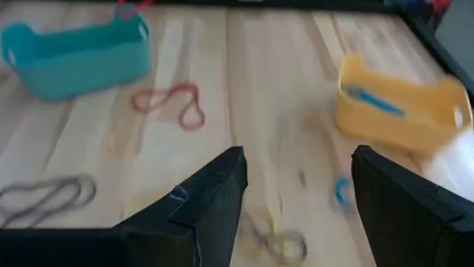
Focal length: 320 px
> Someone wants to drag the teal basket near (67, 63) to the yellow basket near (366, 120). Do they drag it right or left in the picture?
right
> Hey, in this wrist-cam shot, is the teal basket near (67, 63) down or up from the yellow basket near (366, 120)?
up
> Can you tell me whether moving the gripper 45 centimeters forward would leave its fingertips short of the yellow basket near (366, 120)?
Nope
